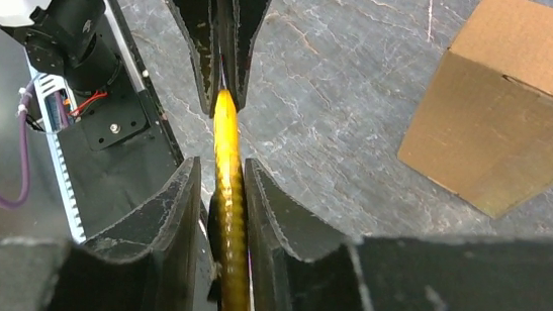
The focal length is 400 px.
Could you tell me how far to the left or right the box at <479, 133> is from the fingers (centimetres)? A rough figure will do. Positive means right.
+17
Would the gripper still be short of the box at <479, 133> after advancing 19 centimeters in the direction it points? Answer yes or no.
no
